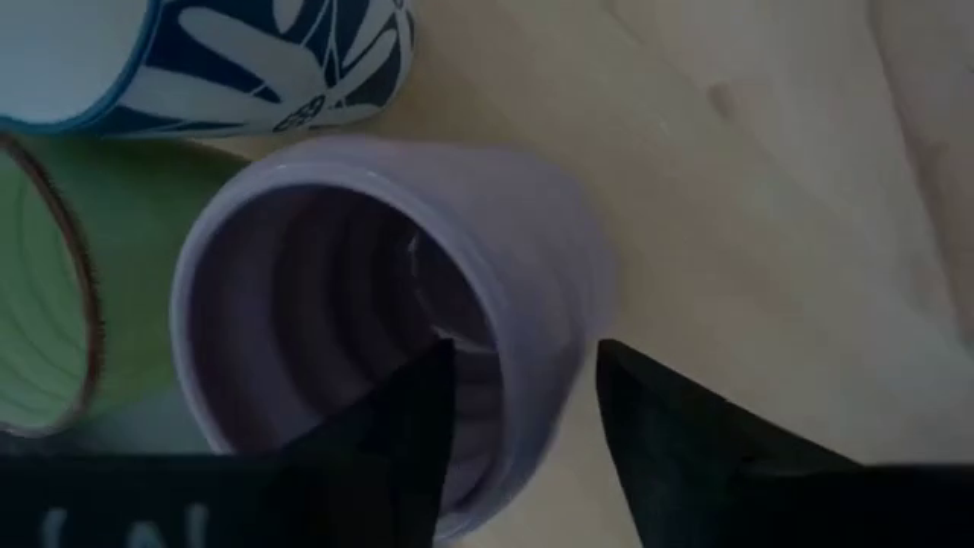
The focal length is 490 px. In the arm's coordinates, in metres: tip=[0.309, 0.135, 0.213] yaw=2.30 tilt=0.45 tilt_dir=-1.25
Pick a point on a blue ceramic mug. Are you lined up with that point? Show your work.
Blue ceramic mug: at (124, 67)
Where the gripper would land: (604, 299)
Error right in the picture ≈ -0.069 m
Error up in the picture ≈ 0.061 m
Picture right, in the arm's axes = (cos(yaw), sin(yaw)) = (cos(2.30), sin(2.30)) = (-0.666, 0.746)
Picture up, in the arm's axes = (-sin(yaw), cos(yaw)) = (-0.746, -0.666)
Move = error right × picture right + error up × picture up = -0.069 × (-0.666, 0.746) + 0.061 × (-0.746, -0.666) = (0.000, -0.092) m
New position = tip + move = (0.309, 0.135) + (0.000, -0.092) = (0.309, 0.043) m
Length of the move = √(0.000² + (-0.092)²) = 0.092 m
Lined up (within 0.02 m)? 0.092 ≥ 0.02, so no
